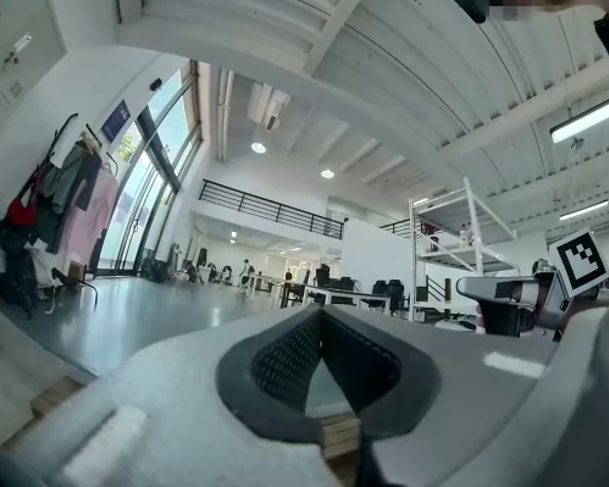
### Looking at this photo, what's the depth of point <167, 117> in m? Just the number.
2.74

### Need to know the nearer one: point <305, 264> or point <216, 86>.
point <216, 86>

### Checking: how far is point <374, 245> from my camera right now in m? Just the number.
5.98

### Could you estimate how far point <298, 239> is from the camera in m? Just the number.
7.21

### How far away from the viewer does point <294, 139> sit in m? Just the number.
6.17

